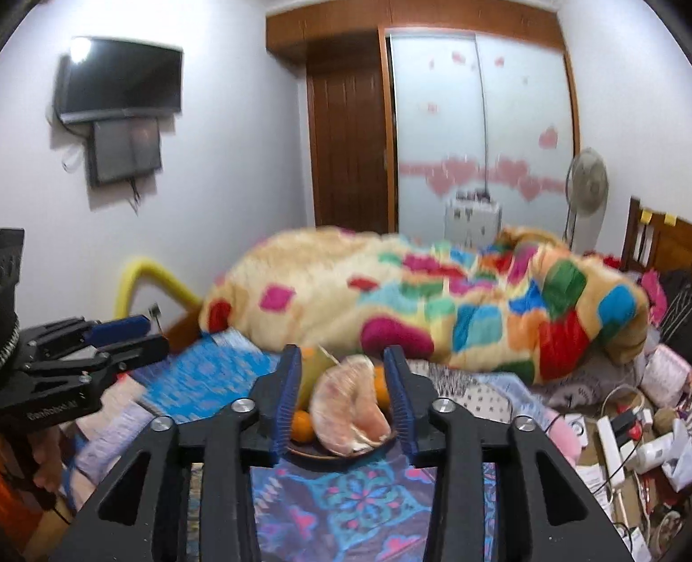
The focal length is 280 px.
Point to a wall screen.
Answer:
[120,81]

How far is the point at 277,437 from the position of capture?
70mm

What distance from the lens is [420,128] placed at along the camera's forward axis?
70.52 inches

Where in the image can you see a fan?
[588,178]

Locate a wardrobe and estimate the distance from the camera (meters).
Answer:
[478, 124], 1.624 meters

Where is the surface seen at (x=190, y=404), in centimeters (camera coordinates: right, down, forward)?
(-23.0, 18.2, 33.4)

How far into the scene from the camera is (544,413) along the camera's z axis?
1.311 ft

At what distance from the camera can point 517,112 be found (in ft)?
4.805

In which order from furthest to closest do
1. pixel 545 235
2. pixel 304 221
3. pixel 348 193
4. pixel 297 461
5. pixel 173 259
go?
pixel 304 221 → pixel 348 193 → pixel 173 259 → pixel 545 235 → pixel 297 461

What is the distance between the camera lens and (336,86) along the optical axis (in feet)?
7.597

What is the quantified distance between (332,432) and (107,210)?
1.324 m

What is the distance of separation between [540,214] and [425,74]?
1.358 meters

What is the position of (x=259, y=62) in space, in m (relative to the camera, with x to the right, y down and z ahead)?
(-0.720, -1.855, 1.721)

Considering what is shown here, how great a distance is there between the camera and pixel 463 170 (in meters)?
1.804

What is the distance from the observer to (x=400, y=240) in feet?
3.725

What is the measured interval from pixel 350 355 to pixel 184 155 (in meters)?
1.474

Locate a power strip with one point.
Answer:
(610,446)

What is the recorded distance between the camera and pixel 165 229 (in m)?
1.250

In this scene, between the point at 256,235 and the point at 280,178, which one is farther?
the point at 280,178

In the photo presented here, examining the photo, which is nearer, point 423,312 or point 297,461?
point 297,461

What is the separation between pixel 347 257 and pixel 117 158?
1.119 meters
